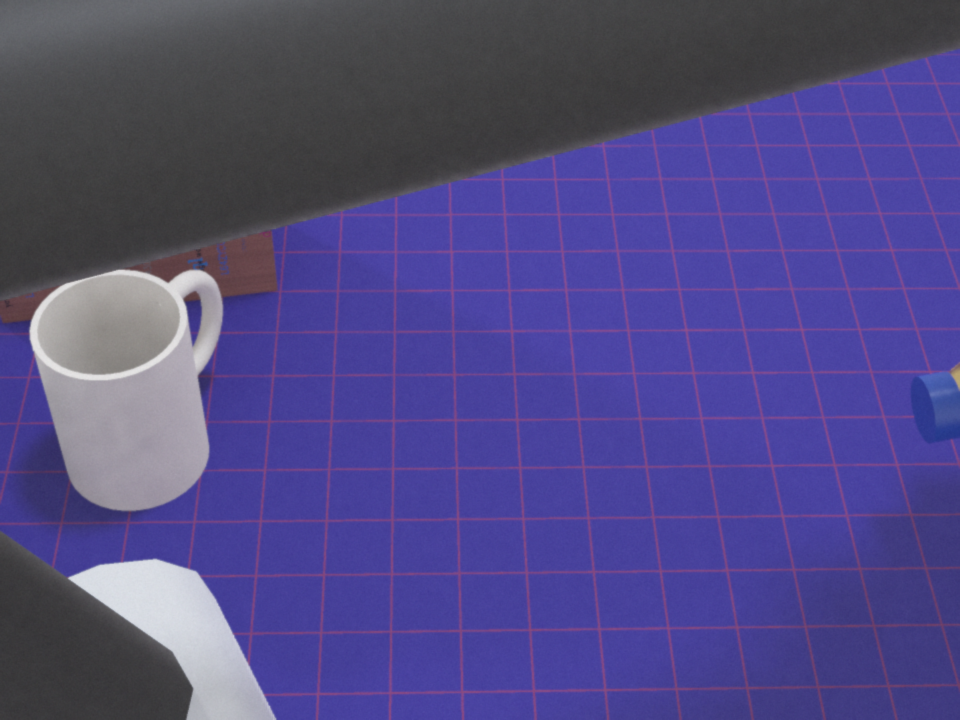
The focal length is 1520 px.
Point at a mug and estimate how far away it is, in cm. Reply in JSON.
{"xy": [141, 409], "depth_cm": 67.3}
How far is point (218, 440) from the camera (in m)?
0.751
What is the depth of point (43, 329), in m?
0.684
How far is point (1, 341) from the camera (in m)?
0.794
